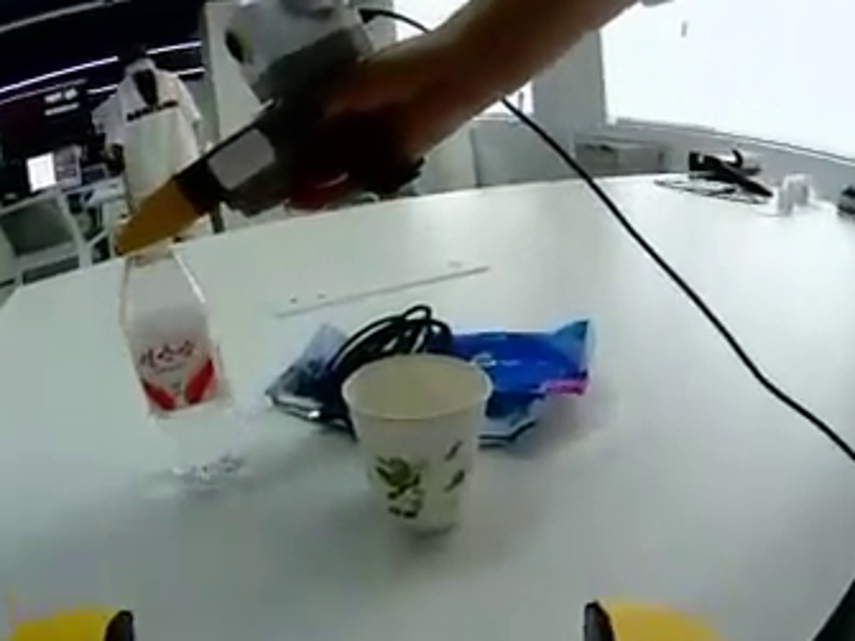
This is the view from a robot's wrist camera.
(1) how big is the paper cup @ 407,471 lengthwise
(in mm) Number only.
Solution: 87
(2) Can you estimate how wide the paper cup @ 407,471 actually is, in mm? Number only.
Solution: 62
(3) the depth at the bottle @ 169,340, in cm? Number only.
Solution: 28.6
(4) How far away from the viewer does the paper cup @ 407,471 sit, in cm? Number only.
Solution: 26.1
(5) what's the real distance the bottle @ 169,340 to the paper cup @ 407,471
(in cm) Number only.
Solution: 14.6
